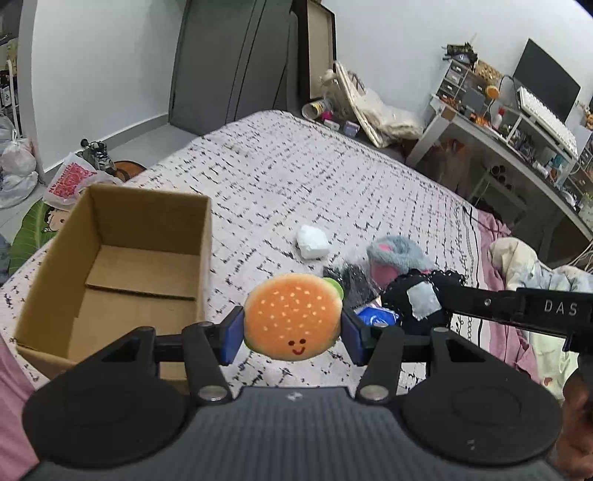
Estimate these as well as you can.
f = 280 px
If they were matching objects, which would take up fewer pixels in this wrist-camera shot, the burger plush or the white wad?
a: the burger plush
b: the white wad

b: the white wad

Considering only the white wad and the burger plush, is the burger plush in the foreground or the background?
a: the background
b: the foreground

b: the foreground

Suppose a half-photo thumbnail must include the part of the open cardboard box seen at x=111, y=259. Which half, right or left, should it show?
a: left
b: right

a: left

